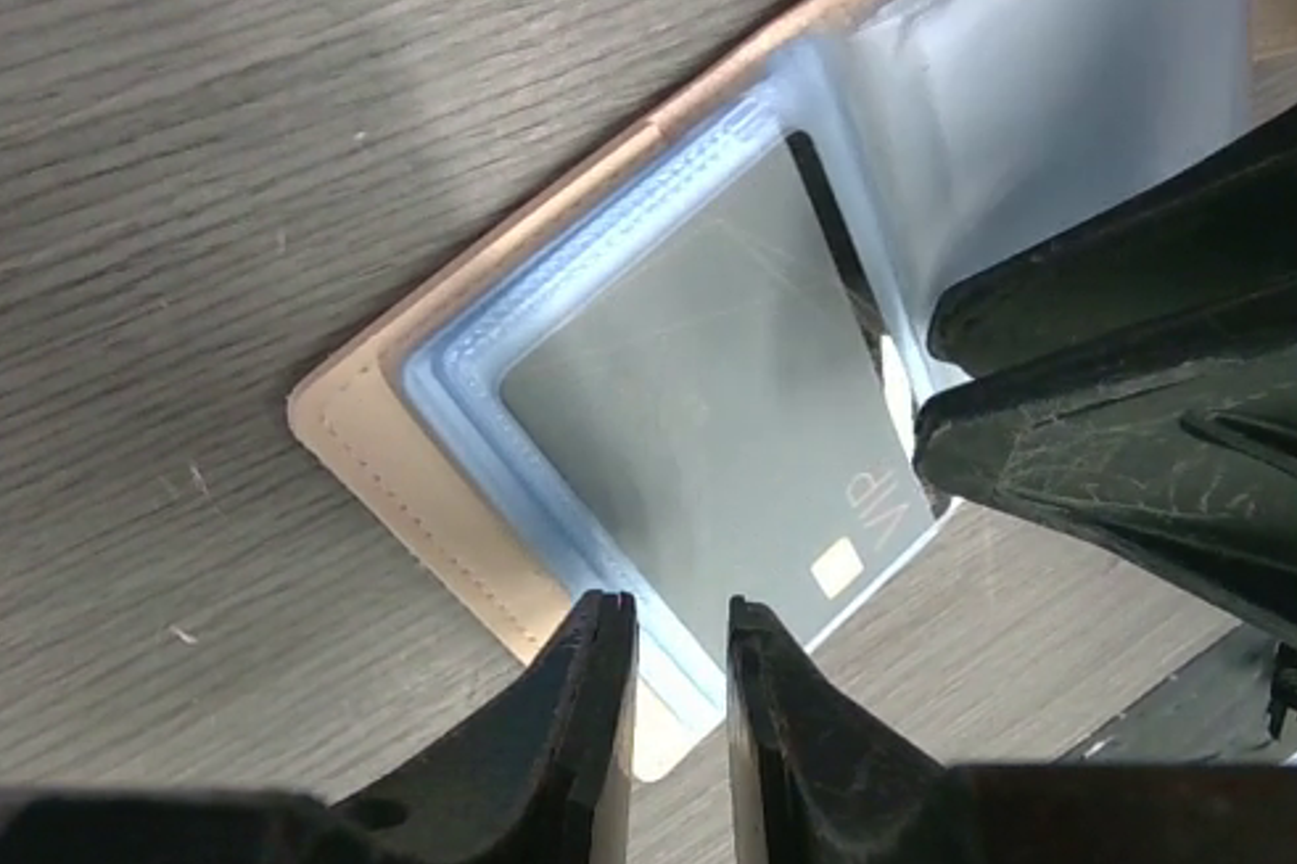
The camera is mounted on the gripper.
How wide is the grey card at (x=706, y=405), so I know how far to open the claw? Give it in centimeters. Answer: About 4.9 cm.
please estimate depth for the grey card at (x=706, y=405)
Give it in centimeters. Answer: About 15.0 cm.
